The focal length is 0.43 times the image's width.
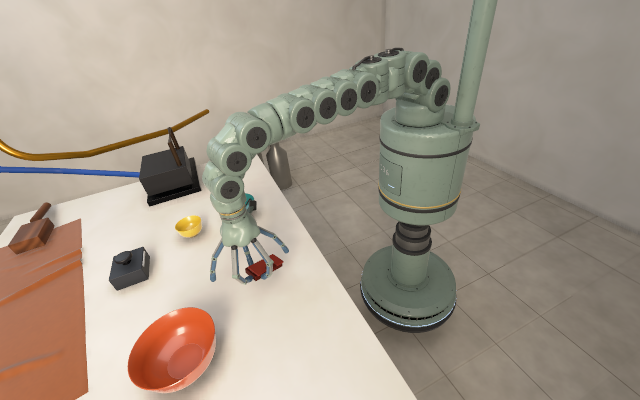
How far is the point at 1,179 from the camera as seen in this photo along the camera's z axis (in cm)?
251.3

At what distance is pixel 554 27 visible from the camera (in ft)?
5.993

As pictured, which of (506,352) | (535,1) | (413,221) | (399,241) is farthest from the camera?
(535,1)

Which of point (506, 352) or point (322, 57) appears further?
point (322, 57)

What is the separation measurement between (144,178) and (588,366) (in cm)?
204.4

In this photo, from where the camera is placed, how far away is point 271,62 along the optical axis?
2.947 m

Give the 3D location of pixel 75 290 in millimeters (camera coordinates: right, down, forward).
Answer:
(-752, 279, 887)

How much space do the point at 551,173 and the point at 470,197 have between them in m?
0.578

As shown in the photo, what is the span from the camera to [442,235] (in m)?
1.940

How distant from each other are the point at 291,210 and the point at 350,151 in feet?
6.865

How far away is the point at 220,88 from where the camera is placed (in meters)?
2.872

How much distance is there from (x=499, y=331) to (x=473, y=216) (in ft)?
2.884

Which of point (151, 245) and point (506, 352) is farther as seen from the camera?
point (506, 352)

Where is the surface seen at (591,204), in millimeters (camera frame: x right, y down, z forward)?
(1841, 31, 1954)

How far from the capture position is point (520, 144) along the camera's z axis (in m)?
2.269

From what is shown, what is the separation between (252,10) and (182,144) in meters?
1.458

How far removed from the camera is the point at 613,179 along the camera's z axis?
180.0 cm

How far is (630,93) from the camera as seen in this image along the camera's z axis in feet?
5.270

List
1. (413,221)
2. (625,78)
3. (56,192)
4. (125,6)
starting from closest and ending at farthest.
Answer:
(413,221), (625,78), (125,6), (56,192)

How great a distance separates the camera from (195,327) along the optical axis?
0.714 meters

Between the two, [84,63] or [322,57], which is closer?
[84,63]

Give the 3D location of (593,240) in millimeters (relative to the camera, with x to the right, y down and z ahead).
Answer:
(1685, 250, 1776)

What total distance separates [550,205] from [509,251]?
2.095 ft
